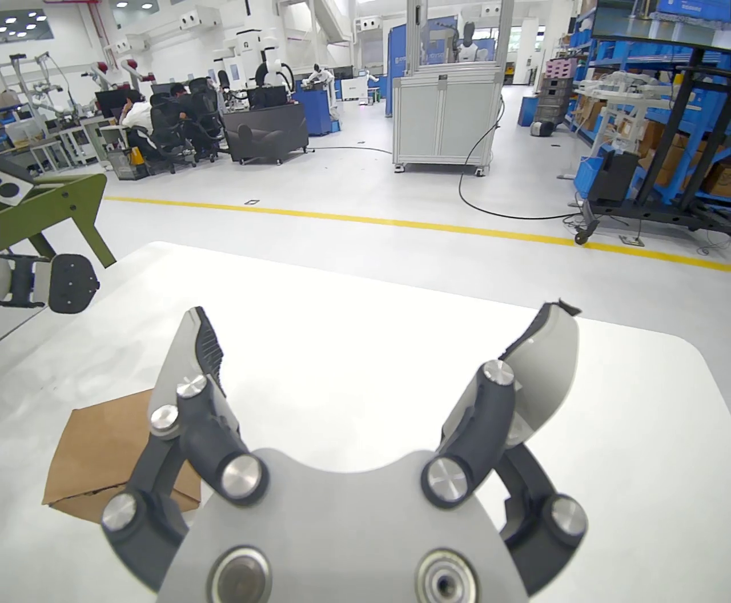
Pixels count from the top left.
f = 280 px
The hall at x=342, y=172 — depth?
The hall at x=342, y=172 sits about 3.2 m away.
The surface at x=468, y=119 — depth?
The surface at x=468, y=119 sits about 2.4 m away.
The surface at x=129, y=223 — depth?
The surface at x=129, y=223 sits about 2.7 m away.
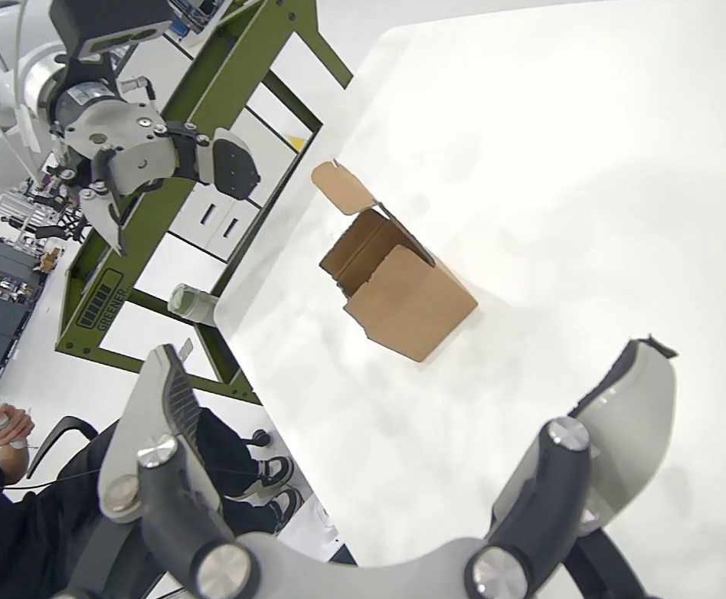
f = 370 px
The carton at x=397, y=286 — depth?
The carton at x=397, y=286 sits about 0.3 m away.
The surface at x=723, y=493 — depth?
The surface at x=723, y=493 sits about 0.2 m away.
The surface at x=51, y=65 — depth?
The surface at x=51, y=65 sits about 0.3 m away.
